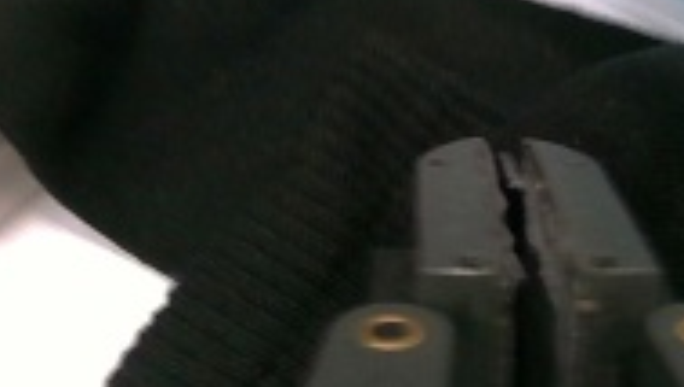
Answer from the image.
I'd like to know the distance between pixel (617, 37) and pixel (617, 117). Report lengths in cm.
3.8 cm
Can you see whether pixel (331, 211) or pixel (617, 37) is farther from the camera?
pixel (617, 37)
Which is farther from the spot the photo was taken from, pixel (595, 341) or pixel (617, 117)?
pixel (617, 117)
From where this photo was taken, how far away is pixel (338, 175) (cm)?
11.0 cm
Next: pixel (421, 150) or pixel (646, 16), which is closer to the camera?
pixel (421, 150)
